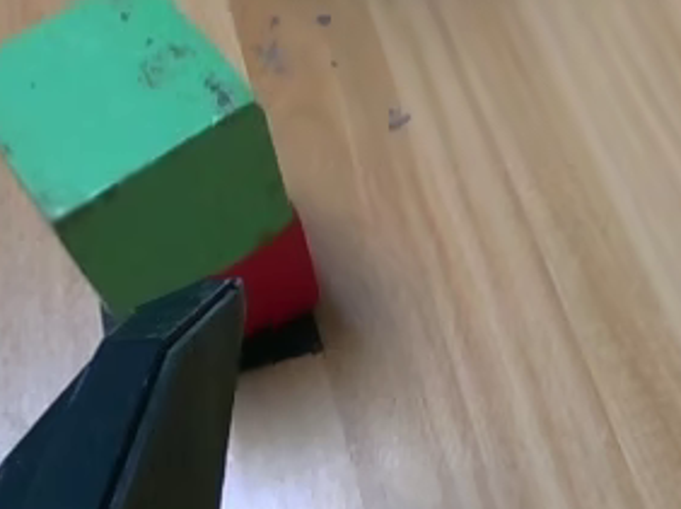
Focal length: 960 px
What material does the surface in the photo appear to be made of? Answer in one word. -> Wood
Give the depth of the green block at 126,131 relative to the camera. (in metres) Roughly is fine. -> Approximately 0.15 m.
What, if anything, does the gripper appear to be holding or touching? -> The dark gripper finger is right up against the stacked green and red blocks, though it is not clear whether it is gripping them.
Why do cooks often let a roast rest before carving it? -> Resting helps the meat keep more of its juices when it is cut.
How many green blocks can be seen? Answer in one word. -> One
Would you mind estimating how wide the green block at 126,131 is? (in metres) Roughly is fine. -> Approximately 0.04 m.
